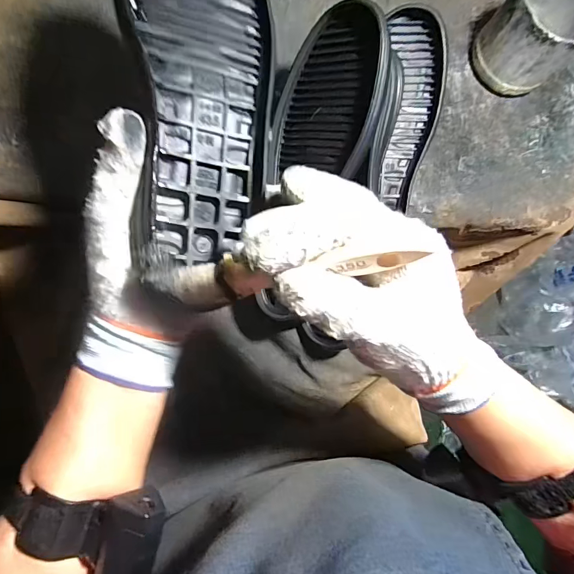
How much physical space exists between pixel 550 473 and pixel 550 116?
418 millimetres

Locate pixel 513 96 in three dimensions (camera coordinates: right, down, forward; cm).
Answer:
(25.8, -21.8, 50.2)

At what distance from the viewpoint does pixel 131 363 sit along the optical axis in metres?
0.260

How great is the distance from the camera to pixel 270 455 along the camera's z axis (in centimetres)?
35.5

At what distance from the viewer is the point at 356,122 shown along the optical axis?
15.21 inches

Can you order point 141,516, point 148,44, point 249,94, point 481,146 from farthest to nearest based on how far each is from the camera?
point 481,146
point 249,94
point 148,44
point 141,516

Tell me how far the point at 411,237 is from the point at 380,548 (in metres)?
0.158

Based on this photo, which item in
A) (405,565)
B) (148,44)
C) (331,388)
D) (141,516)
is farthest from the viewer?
(331,388)

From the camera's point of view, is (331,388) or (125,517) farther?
(331,388)

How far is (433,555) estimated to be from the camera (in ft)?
0.621

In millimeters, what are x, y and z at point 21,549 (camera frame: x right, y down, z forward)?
(-163, 161, 221)

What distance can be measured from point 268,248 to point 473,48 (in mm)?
455

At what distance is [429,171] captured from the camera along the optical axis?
1.529ft

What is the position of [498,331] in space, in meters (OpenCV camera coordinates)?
(0.533, 0.117, 1.066)

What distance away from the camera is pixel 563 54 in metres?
0.432

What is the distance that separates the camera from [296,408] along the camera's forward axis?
43.2 centimetres

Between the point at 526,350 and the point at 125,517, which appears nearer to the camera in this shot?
the point at 125,517

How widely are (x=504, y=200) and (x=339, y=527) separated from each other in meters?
0.400

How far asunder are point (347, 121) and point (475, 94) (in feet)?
0.660

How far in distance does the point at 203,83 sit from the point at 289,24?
0.278 metres

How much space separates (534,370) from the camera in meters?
0.956

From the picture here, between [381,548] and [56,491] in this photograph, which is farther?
[56,491]

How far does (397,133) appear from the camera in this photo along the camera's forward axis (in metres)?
0.454
